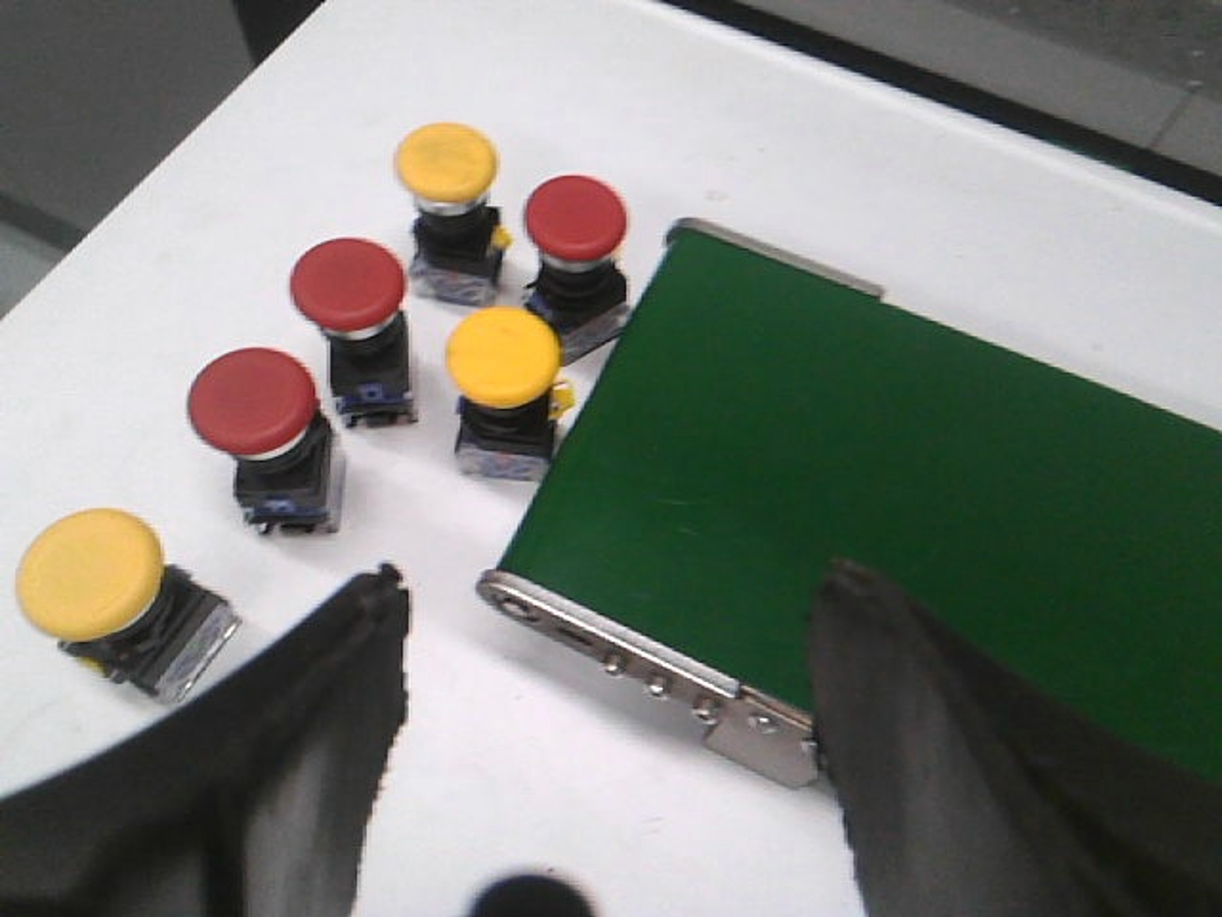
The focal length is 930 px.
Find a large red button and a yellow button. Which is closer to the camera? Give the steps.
Large red button: pixel (346, 285), depth ≈ 31.4 cm
Yellow button: pixel (90, 572), depth ≈ 26.0 cm
Compare the depths: 26.0 < 31.4
Closer: yellow button
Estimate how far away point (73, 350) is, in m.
0.380
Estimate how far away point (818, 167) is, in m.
0.456
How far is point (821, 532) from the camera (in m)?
0.288
